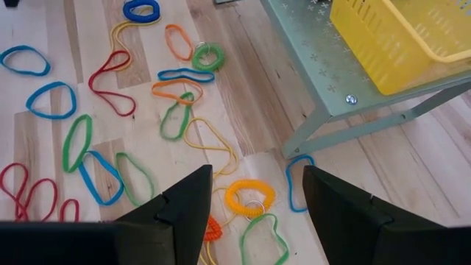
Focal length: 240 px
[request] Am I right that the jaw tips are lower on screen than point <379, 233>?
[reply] no
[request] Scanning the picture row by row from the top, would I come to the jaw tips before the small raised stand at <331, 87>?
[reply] no
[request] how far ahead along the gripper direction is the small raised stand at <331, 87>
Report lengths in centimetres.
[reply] 9.5
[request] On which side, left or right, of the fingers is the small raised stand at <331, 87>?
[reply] right
